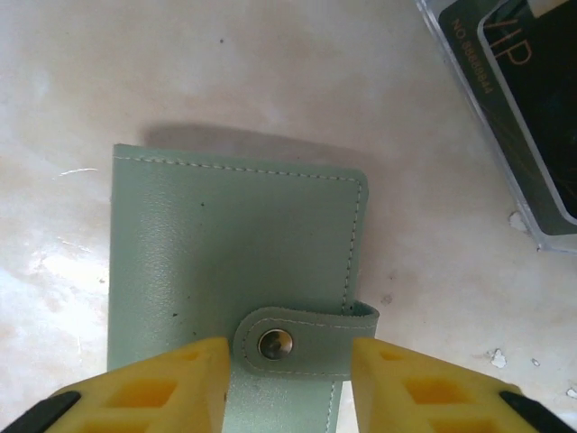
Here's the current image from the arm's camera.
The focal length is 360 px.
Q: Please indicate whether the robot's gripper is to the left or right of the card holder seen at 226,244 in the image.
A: right
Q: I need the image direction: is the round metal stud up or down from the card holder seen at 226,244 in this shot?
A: down
